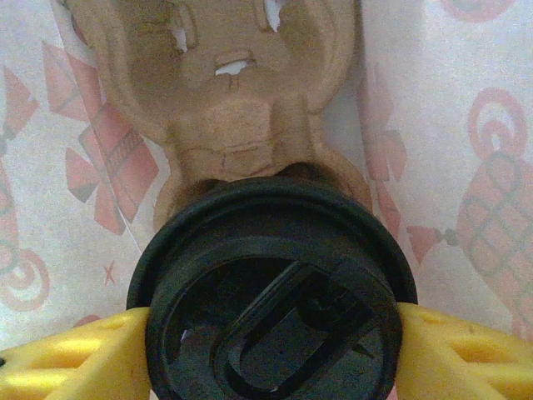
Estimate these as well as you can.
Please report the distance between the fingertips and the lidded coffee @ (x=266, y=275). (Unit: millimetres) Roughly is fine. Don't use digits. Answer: twenty-three millimetres
